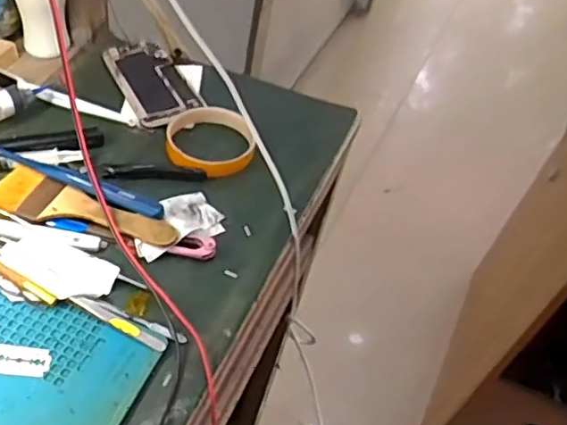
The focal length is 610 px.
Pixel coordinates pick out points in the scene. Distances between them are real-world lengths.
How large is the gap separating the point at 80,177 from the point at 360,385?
90.1 centimetres

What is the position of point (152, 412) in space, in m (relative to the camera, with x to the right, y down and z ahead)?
(-0.085, 0.130, 0.375)

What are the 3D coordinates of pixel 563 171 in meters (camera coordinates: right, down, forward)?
(0.449, -0.059, 1.154)

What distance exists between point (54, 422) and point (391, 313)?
5.768 ft

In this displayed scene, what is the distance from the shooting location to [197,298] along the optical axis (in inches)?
17.85

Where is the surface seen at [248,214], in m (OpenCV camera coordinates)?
(-0.033, 0.003, 0.517)

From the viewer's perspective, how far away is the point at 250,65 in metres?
1.34

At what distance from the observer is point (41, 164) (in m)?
0.50

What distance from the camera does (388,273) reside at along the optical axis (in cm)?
198.4

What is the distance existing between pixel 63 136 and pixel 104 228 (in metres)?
0.12

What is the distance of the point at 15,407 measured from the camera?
0.36m

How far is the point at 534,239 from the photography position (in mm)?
1231

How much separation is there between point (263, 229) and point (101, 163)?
6.49 inches

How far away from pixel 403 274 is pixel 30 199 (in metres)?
1.59

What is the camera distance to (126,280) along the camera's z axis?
441 mm

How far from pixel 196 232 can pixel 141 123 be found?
0.15 meters

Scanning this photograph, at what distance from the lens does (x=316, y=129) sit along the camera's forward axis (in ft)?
2.07

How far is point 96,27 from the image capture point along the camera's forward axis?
2.195 feet
